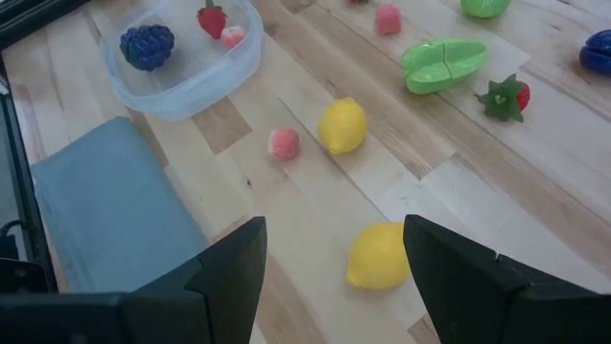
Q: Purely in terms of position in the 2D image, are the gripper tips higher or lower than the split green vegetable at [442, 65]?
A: lower
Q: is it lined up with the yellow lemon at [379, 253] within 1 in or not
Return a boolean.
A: false
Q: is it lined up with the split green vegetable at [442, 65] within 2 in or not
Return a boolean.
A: false
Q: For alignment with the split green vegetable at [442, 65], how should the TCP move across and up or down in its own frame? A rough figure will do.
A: right: 11 cm / up: 5 cm
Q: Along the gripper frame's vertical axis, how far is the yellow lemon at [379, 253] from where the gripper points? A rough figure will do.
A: down: 7 cm
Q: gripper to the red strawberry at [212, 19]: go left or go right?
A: left
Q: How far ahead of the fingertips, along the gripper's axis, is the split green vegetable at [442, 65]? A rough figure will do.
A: 20 cm
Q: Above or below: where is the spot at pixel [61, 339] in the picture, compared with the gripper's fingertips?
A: below
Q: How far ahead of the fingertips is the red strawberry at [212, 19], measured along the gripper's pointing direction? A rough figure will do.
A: 31 cm
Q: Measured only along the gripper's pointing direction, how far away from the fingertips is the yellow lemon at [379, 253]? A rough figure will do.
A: 8 cm
